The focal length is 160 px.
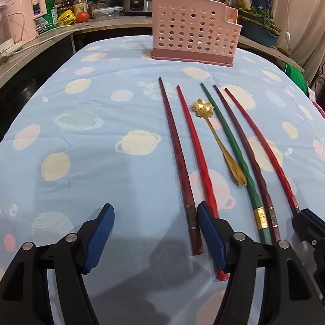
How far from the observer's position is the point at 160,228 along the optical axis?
0.381 ft

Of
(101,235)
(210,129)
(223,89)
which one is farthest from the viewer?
(223,89)

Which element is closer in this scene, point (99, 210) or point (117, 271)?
point (117, 271)

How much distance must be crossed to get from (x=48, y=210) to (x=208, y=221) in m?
0.131

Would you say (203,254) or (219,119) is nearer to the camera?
(203,254)

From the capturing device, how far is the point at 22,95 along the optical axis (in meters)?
0.332

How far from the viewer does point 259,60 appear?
0.397 m

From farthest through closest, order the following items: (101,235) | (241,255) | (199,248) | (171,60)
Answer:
(171,60) → (199,248) → (101,235) → (241,255)

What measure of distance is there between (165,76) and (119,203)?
0.209 metres

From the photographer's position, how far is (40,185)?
0.125m

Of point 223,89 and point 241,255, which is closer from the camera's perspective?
point 241,255

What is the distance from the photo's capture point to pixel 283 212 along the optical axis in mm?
125

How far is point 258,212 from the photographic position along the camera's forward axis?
121 millimetres

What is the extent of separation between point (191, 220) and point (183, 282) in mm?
51

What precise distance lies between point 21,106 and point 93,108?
1.328 feet

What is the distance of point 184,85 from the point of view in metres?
0.225

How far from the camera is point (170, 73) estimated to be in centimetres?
24.5

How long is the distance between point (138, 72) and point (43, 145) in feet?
0.620

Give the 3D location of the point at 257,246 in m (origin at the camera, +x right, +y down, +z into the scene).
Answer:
(0.049, 0.043, 0.065)

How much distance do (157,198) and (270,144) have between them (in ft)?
0.518

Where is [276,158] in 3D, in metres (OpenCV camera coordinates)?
(0.140, -0.005, 0.163)

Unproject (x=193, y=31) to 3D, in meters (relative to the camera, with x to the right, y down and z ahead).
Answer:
(0.062, -0.250, 0.231)

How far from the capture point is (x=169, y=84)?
224 mm
